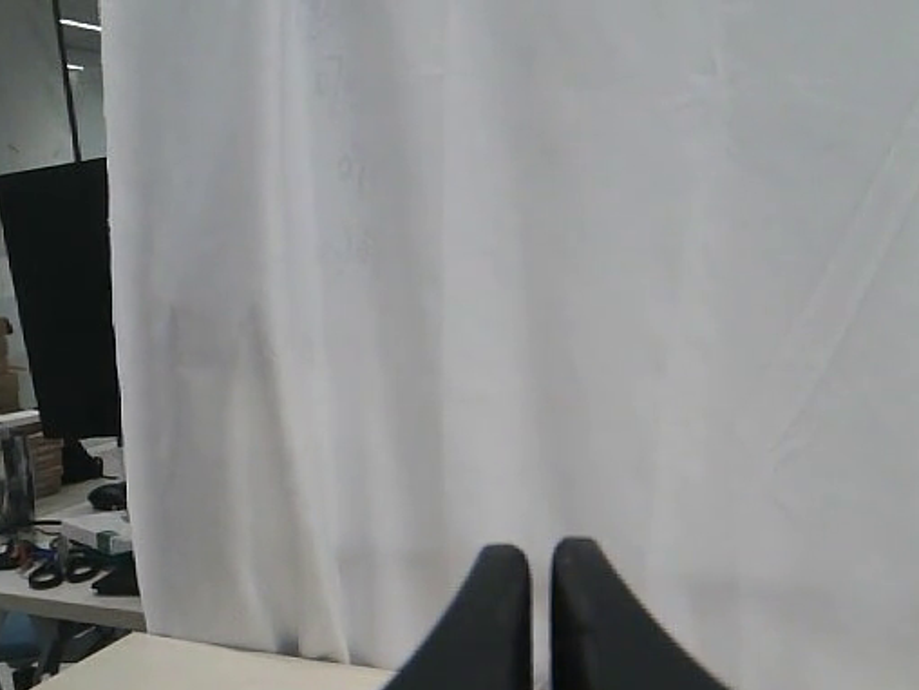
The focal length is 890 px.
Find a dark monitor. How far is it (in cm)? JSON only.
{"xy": [58, 292], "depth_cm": 138.6}
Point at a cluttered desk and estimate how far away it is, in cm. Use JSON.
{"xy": [53, 553], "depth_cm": 128.4}
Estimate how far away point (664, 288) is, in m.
0.746
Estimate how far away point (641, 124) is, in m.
0.733
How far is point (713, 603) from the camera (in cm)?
76.5
